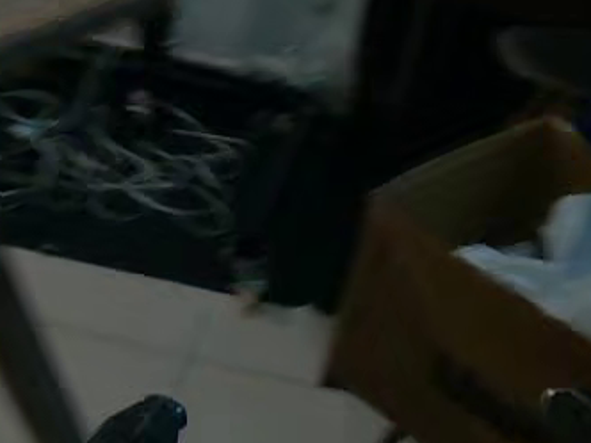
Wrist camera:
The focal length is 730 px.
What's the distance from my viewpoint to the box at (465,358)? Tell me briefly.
The depth of the box at (465,358) is 548 mm.
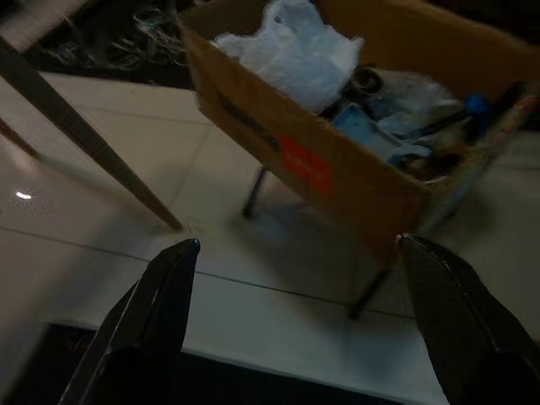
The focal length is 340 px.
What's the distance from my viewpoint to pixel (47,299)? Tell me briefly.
The depth of pixel (47,299) is 846 mm.
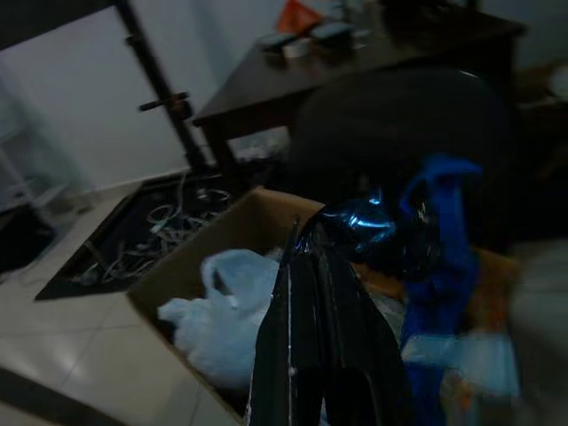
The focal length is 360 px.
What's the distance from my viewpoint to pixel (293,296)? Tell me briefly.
The depth of pixel (293,296) is 80 mm.
